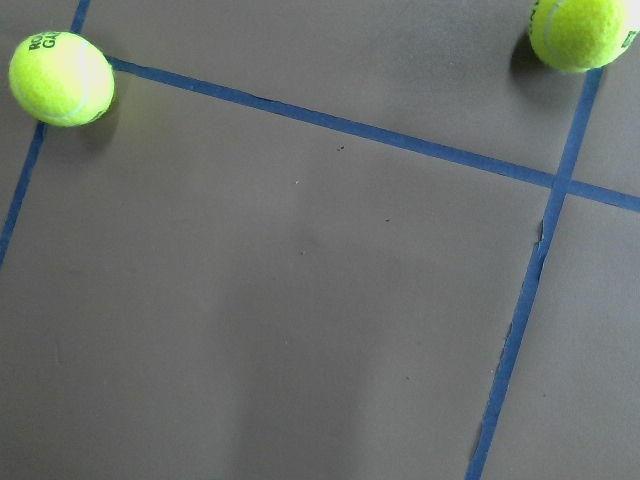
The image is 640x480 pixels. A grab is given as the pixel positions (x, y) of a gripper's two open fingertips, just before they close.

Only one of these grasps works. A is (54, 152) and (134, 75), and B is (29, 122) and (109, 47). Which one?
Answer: B

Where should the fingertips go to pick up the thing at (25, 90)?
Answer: [[38, 135], [98, 31]]

